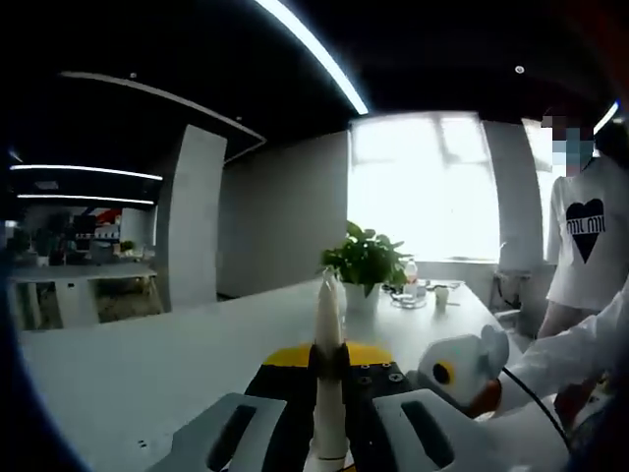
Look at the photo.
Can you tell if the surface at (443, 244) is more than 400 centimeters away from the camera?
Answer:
Nope.
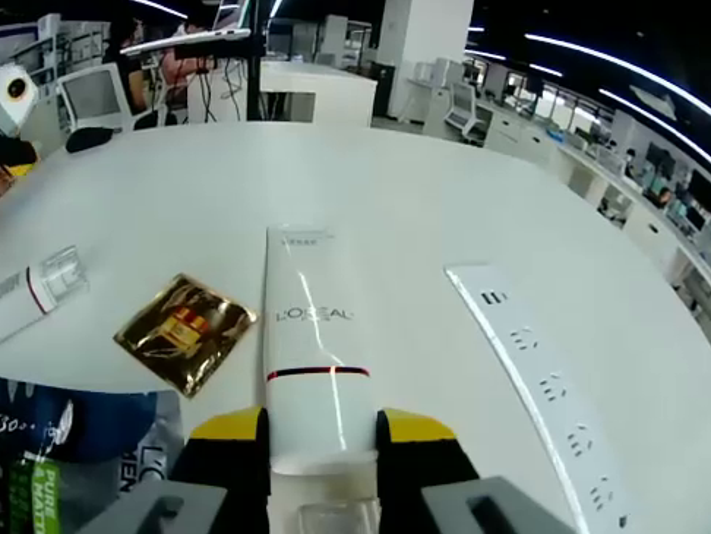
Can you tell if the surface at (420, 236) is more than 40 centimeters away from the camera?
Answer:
Nope.
